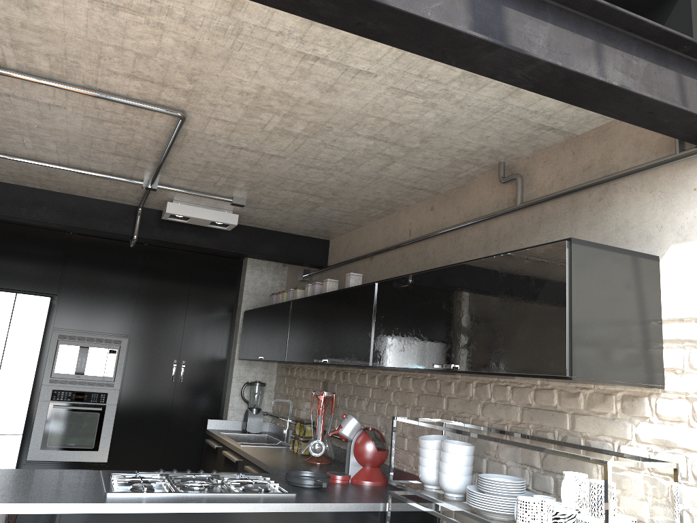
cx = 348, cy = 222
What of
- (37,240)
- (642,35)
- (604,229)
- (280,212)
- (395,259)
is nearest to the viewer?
(642,35)

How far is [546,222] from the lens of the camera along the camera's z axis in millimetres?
2498

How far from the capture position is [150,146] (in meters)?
2.99

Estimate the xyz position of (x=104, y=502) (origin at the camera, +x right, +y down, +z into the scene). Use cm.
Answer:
(-92, 105, 227)

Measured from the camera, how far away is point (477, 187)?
3001 mm

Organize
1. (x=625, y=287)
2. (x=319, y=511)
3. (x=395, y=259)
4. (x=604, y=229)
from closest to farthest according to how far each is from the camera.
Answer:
(x=625, y=287) < (x=604, y=229) < (x=319, y=511) < (x=395, y=259)

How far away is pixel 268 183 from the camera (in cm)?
341

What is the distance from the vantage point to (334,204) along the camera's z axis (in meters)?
3.73

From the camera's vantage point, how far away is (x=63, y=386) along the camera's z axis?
4821 mm

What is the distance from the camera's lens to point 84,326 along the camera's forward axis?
4960 millimetres

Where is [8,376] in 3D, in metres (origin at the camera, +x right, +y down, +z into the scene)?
(-2.63, 1.19, 4.67)

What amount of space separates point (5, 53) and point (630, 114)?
6.89ft

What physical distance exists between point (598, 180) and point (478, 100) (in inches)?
20.8

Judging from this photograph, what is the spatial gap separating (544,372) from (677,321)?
1.51 feet

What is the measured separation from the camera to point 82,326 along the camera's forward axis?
16.3 ft

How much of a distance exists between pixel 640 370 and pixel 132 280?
433cm

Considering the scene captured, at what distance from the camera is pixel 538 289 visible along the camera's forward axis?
6.27ft

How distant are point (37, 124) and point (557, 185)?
2.36 meters

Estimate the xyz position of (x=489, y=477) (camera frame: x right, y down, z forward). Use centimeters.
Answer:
(53, 97, 228)

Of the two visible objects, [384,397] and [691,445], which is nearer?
[691,445]

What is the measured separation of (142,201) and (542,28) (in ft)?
9.82

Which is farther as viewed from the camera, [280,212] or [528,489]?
[280,212]

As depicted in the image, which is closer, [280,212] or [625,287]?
[625,287]
